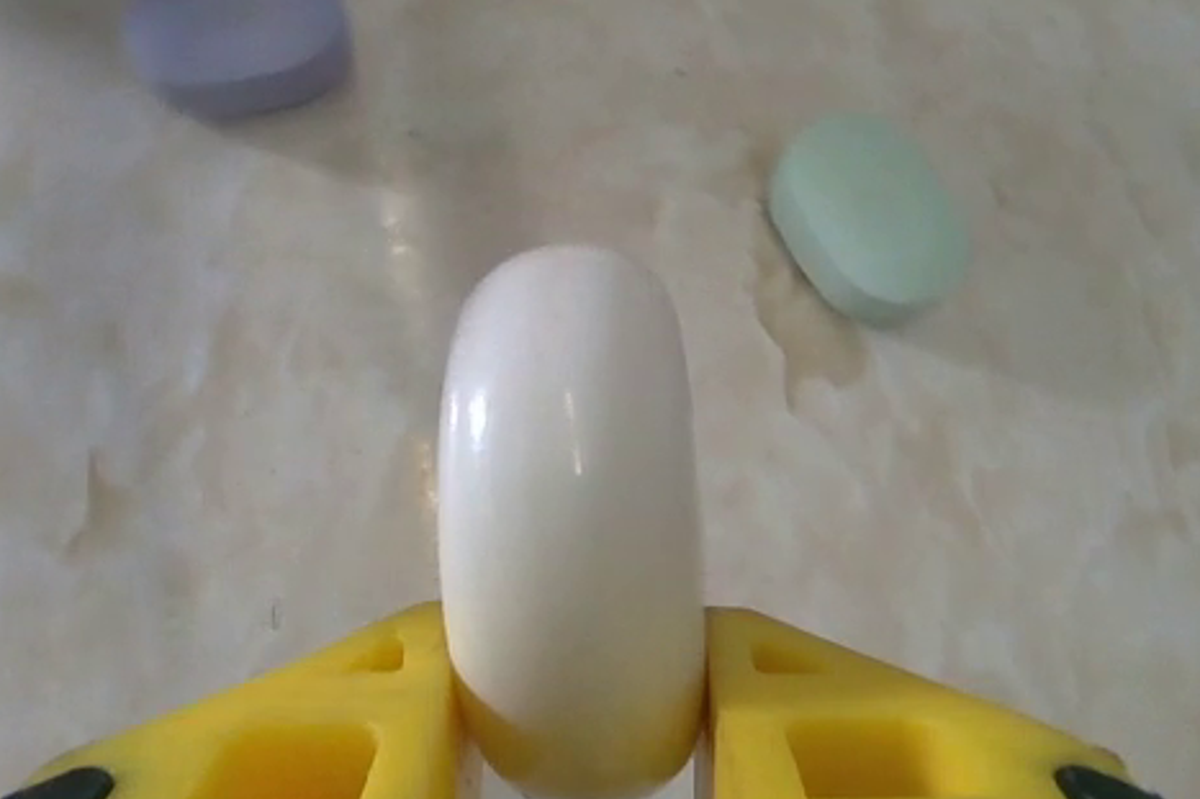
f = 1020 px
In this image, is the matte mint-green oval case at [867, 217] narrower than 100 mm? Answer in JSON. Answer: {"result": true}
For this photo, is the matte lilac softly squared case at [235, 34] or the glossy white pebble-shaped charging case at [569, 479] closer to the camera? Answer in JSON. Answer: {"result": "glossy white pebble-shaped charging case"}
